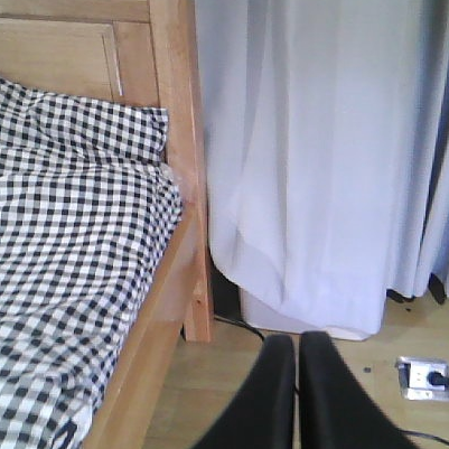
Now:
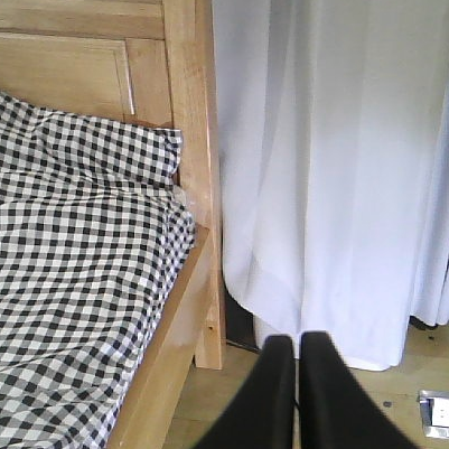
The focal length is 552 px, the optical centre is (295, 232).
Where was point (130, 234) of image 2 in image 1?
[122, 203]
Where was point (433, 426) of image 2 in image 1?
[411, 388]
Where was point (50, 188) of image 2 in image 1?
[46, 163]
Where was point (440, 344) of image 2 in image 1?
[417, 314]
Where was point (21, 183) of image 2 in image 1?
[18, 157]
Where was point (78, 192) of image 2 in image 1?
[72, 166]
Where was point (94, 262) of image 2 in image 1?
[89, 228]
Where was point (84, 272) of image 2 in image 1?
[80, 237]
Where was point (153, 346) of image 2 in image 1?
[146, 308]
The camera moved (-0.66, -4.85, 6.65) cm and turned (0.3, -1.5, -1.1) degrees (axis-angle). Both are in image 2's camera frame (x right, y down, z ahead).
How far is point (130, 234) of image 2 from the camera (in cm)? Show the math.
Same point in image 1: (122, 203)
Lens distortion: small
Corrected for the turn = (122, 203) rotated by (-0.3, 1.5, 1.1) degrees = (138, 203)
Shift in y = 203 - 234 = -31 px
Pixels from centre = 203 - 232 = -29 px
Depth = (focal length × move down - pixels from centre × move ahead) / shift = (552 × (-4.85) - (-29) × 6.65) / (-31) = (-2677.2 - (-192.85)) / (-31) = -2484.35 / (-31) = 80.1 cm
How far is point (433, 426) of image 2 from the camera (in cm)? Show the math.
Same point in image 1: (411, 388)
Lens distortion: small
Corrected for the turn = (411, 388) rotated by (-0.3, 1.5, 1.1) degrees = (423, 394)
Shift in y = 394 - 426 = -32 px
Pixels from centre = 394 - 232 = 162 px
Depth = (focal length × move down - pixels from centre × move ahead) / shift = (552 × (-4.85) - 162 × 6.65) / (-32) = (-2677.2 - 1077.3) / (-32) = -3754.5 / (-32) = 117.3 cm
